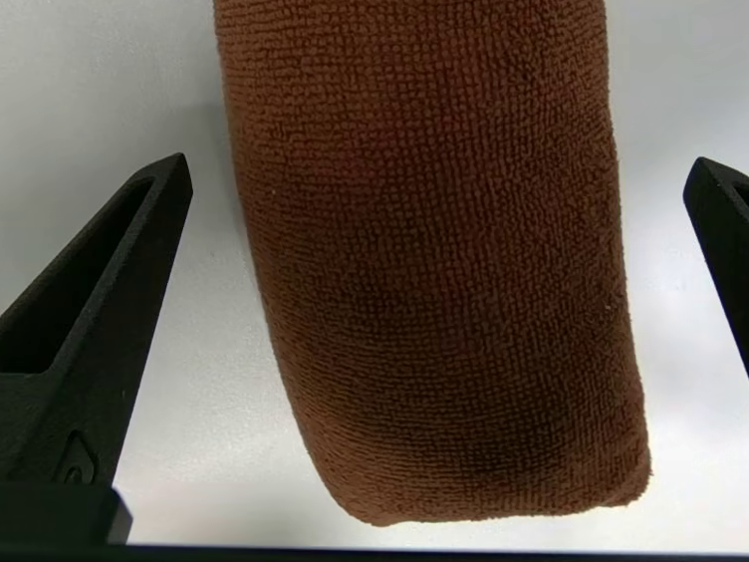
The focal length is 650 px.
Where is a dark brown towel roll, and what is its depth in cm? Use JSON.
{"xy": [411, 20], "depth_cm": 9.5}
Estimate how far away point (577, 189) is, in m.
0.106
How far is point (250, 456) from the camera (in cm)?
17.6
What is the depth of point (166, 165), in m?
0.117
